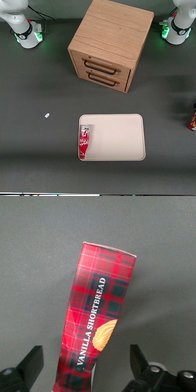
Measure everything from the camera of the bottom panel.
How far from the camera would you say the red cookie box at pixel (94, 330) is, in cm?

about 12.2 cm

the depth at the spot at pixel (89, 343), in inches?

about 4.8 in

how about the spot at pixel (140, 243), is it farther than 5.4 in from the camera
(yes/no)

yes

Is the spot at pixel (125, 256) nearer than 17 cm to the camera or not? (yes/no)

yes

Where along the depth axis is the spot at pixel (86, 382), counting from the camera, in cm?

about 12.7 cm

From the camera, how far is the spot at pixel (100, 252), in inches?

about 4.6 in

